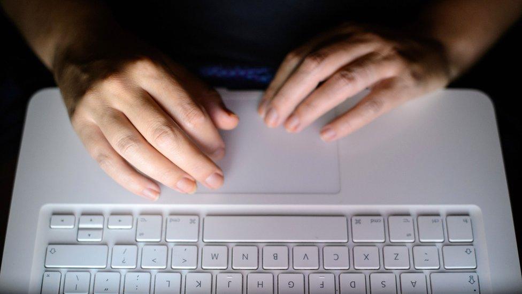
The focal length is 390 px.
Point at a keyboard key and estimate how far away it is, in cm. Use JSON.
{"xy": [275, 228], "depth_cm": 24.8}
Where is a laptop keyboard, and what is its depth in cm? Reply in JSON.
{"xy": [258, 252], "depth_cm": 24.5}
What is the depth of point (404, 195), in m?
0.254
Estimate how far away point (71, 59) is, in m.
0.264
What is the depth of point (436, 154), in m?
0.262
